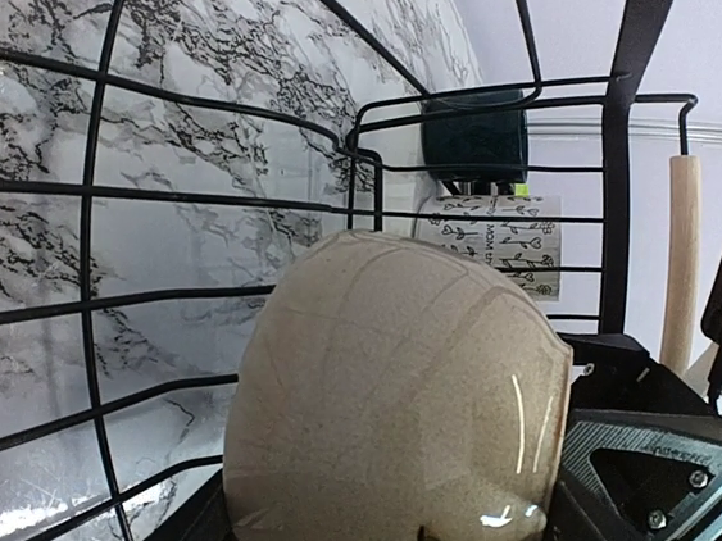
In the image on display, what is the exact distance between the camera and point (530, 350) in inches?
3.16

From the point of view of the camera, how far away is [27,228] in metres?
0.088

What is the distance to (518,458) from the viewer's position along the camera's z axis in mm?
74

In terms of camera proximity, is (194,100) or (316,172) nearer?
(194,100)

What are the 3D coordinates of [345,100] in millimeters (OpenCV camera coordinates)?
(-10, -97, 236)

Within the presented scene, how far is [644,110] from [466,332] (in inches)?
33.78

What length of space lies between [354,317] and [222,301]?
0.306 ft

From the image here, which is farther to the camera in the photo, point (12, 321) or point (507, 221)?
point (507, 221)

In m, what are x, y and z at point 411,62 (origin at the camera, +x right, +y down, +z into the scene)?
(0.040, -0.173, 0.330)

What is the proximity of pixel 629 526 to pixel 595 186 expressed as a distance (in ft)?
2.778

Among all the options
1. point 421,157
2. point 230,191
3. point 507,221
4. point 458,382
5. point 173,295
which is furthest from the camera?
point 421,157

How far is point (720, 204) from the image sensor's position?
2.107 ft

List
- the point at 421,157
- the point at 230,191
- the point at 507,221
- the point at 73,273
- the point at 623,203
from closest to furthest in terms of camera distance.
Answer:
the point at 73,273 < the point at 230,191 < the point at 623,203 < the point at 507,221 < the point at 421,157

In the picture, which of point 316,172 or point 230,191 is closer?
point 230,191

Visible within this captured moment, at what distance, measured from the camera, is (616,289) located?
19.3 centimetres

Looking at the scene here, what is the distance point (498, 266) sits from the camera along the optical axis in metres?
0.313

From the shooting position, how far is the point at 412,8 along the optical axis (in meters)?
0.331

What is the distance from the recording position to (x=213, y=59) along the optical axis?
14.2cm

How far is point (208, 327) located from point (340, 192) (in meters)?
0.115

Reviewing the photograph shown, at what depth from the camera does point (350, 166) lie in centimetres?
24.7

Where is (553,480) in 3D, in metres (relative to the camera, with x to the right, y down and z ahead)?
(0.040, 0.044, 0.077)

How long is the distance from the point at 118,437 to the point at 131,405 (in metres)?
0.011

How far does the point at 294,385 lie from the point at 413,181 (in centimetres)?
29.0
